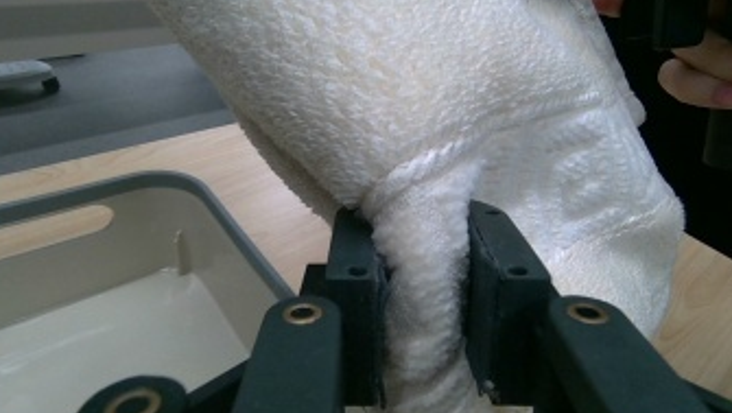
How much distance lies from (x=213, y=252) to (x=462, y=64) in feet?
0.878

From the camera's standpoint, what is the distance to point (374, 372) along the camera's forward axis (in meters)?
0.080

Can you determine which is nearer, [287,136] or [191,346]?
[287,136]

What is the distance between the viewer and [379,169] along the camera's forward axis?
9.0 cm

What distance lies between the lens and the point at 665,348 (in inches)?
14.62

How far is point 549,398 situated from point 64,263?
0.331m

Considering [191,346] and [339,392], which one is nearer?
[339,392]

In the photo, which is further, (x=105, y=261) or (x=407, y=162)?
(x=105, y=261)

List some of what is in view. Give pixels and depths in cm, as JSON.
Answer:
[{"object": "cloth", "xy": [420, 278], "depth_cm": 8.7}]

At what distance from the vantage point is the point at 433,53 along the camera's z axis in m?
0.095

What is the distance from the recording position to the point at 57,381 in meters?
0.285

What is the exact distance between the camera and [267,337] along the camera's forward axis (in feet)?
0.213

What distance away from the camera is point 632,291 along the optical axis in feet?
0.428

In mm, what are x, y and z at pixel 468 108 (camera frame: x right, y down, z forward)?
(21, -20, 98)

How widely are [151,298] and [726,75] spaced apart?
35.9 cm

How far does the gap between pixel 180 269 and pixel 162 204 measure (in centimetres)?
5.4

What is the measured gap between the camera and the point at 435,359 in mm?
88

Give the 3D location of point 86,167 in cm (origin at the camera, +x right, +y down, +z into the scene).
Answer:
(-27.2, -3.8, 46.1)
